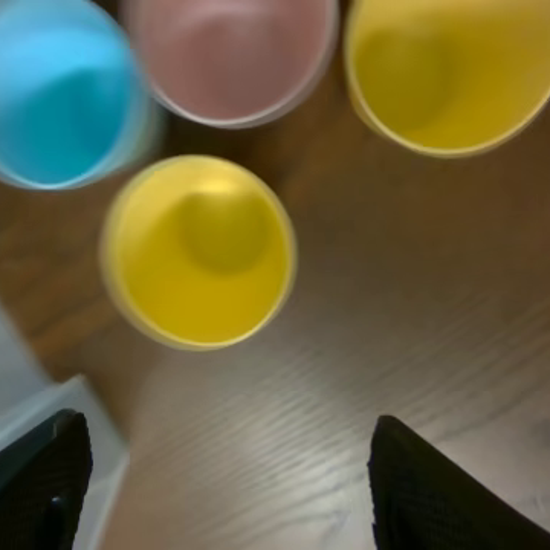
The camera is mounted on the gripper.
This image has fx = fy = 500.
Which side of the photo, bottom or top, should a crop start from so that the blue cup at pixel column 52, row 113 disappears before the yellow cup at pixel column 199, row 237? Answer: top
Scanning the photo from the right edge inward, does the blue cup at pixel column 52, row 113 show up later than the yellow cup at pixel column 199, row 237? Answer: yes
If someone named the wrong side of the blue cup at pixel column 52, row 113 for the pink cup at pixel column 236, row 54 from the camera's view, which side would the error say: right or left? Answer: left
